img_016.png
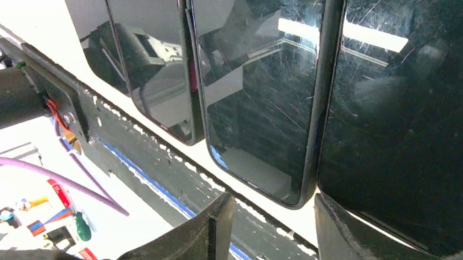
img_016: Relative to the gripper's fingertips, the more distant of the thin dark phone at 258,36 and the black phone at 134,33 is the black phone.
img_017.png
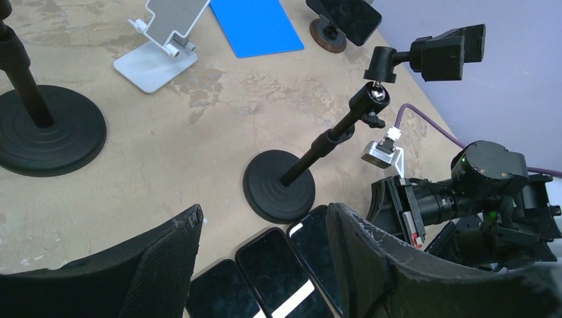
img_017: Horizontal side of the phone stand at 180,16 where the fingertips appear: right
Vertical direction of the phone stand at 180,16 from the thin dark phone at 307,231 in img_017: up
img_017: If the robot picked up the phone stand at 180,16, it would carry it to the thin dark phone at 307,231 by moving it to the right in the frame.
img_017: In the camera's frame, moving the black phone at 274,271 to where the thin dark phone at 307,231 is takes 2 inches right, 2 inches up and 2 inches forward.
